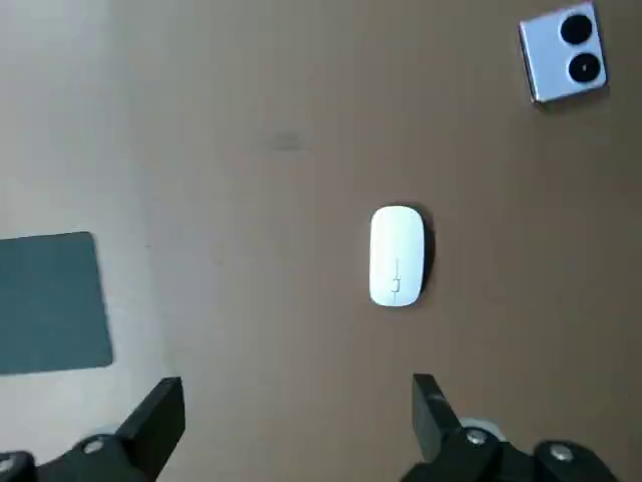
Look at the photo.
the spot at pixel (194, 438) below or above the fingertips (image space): below
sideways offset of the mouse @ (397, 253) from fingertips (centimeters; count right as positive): 9
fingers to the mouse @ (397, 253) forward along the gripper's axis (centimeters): 27
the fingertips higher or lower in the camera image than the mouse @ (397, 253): lower
